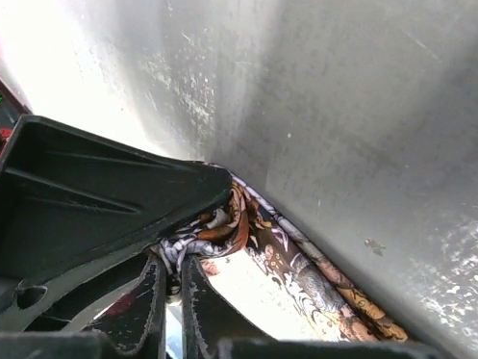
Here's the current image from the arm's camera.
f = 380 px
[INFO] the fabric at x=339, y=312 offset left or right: 53 mm right.
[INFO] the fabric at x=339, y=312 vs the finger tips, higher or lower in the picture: Lower.
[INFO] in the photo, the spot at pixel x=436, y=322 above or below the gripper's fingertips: Below.
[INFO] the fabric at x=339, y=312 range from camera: 122 mm.
